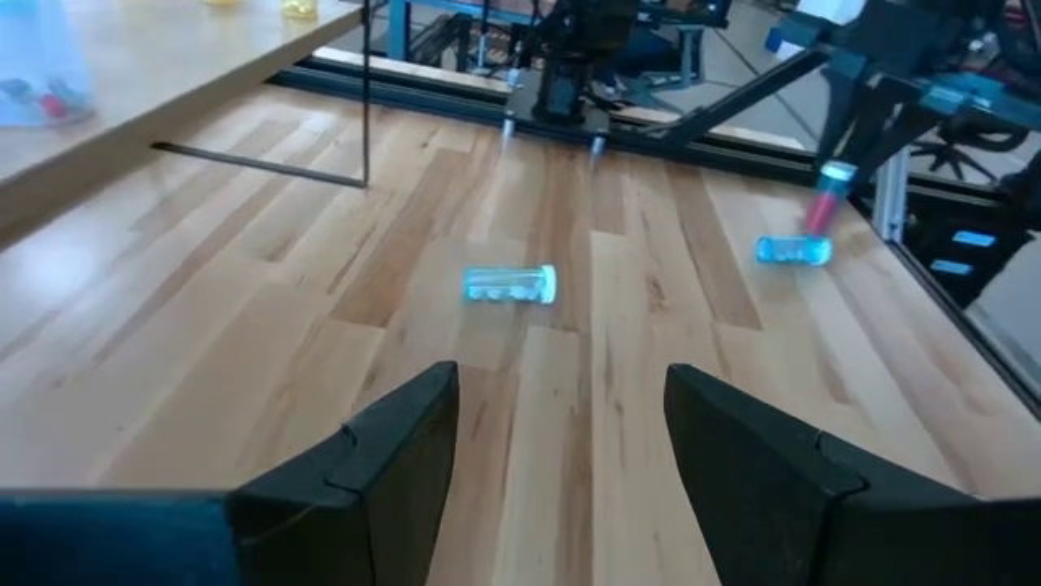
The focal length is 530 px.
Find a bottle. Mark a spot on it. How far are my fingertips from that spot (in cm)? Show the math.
Where the fingertips would meet: pixel (572, 389), depth ≈ 11.0 cm
Bottle: pixel (490, 284), depth ≈ 36.7 cm
Forward = object depth − fingertip depth = 36.7 − 11.0 = 25.7 cm
Right of the fingertips ≈ -3.3 cm
Down from the fingertips ≈ -2.8 cm
Straight-line distance = √(forward² + right² + down²) = √(25.7² + (-3.3)² + (-2.8)²) = 26.1 cm
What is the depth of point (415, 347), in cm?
32.5
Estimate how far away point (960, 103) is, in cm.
35.8
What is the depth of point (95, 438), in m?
0.245
